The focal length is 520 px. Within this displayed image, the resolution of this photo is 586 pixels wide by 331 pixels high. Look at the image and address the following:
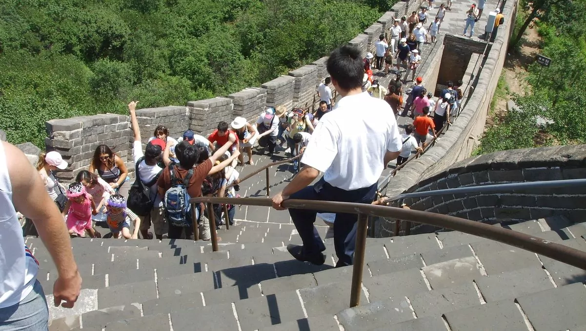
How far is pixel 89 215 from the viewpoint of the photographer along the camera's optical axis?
18.3ft

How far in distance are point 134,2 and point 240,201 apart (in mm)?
30155

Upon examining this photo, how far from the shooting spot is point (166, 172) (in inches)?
193

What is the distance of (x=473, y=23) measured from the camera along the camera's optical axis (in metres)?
19.0

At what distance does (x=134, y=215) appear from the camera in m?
5.91

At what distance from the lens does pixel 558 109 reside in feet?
48.3

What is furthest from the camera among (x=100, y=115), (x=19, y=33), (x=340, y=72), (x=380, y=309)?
(x=19, y=33)

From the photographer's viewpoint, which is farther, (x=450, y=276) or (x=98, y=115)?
(x=98, y=115)

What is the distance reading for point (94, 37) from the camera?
2695cm

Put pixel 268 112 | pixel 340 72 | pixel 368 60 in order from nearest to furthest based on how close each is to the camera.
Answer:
pixel 340 72, pixel 268 112, pixel 368 60

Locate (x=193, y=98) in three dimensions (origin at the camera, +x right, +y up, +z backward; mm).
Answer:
(-3531, 2371, -18609)

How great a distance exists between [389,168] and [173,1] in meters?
25.6

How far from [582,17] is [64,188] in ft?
85.3

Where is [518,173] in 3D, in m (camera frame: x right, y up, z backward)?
(1.78, -0.07, -4.14)

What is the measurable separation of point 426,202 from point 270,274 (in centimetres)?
247

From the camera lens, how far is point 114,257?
15.0 ft

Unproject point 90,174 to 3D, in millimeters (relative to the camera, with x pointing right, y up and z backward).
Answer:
(-2122, -97, -5512)

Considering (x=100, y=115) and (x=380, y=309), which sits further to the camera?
(x=100, y=115)

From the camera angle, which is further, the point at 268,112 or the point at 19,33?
the point at 19,33

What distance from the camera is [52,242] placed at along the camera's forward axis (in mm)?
1979

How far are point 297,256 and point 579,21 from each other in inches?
1038

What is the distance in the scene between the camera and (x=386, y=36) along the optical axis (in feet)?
54.5

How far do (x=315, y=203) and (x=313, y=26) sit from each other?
14749 mm
